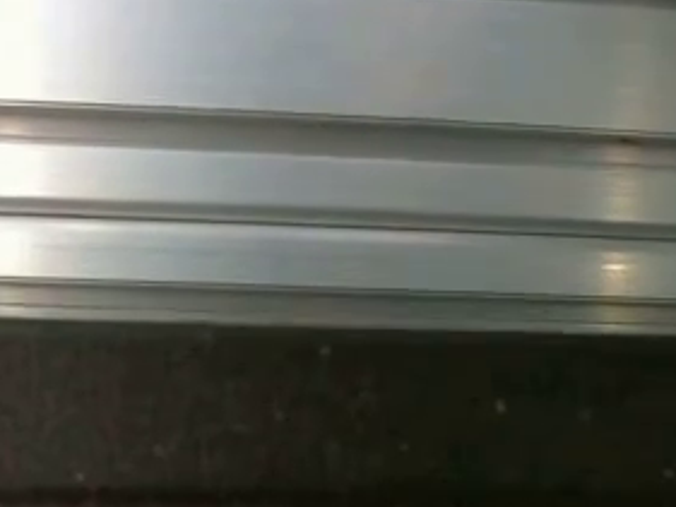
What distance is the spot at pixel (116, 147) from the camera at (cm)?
23.3 centimeters

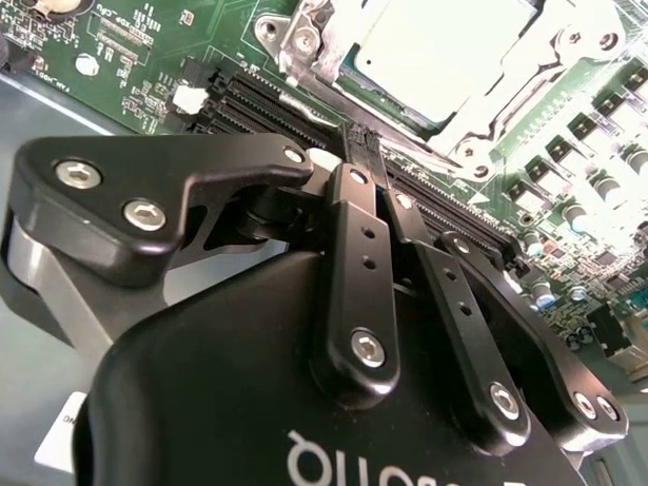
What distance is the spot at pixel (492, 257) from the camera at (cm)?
18.5 centimeters

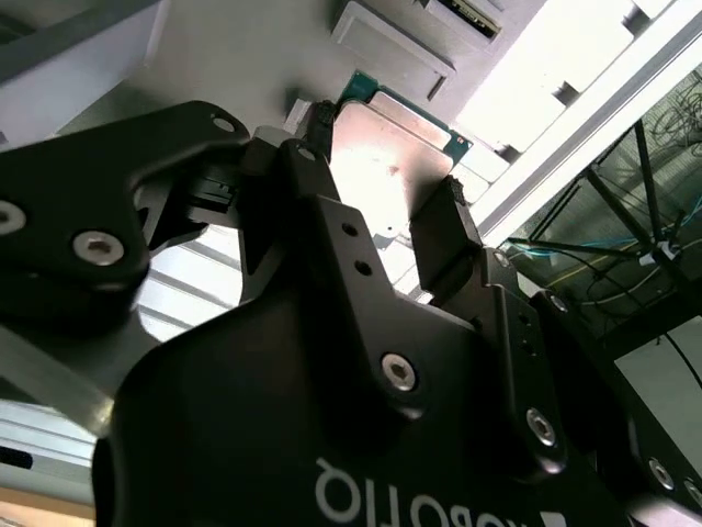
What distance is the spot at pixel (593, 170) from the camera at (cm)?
116.3 centimeters

